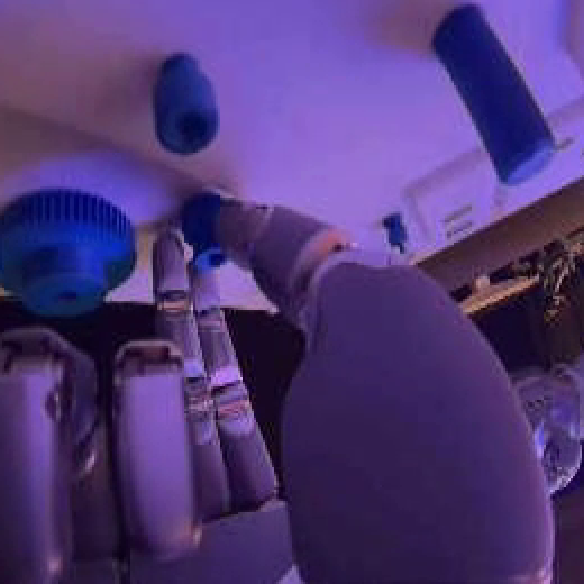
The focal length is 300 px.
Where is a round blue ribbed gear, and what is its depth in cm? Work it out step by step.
Position in the image: (61, 245)
Edge pixels: (62, 189), (62, 315)
Size in pixels = 315 - 189 = 126 px
Physical size: about 4.0 cm
Depth = focal length * physical size / size in pixels = 300 * 4.0 / 126 = 9.5 cm
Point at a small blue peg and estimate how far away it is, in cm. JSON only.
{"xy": [201, 214], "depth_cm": 11.9}
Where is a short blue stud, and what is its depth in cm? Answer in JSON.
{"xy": [183, 102], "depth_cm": 5.1}
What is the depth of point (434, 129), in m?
0.111
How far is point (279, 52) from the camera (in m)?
0.064
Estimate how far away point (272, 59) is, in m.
0.065
